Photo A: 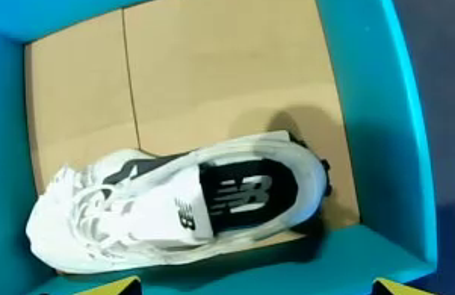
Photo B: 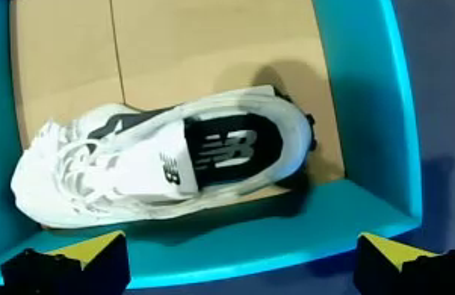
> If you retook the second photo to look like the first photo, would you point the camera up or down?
up
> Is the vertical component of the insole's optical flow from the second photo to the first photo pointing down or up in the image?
down
